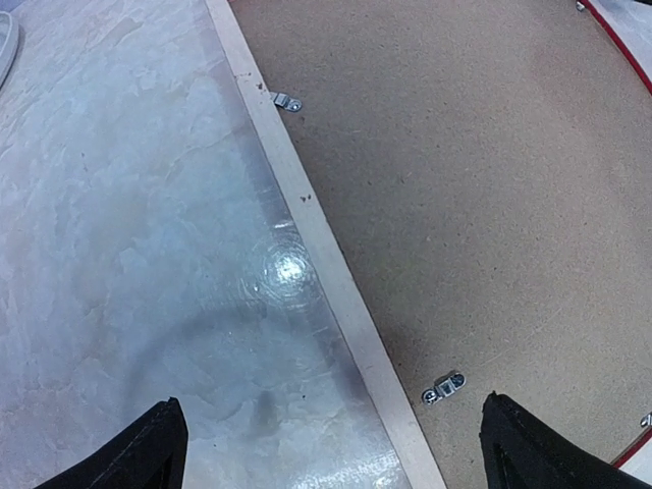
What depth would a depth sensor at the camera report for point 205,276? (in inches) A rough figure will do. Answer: 8 inches.
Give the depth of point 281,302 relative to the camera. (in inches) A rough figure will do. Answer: 7 inches.
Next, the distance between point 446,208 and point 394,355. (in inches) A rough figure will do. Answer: 3 inches.
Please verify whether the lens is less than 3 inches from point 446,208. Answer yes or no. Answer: No.
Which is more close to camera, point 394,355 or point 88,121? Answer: Point 394,355.
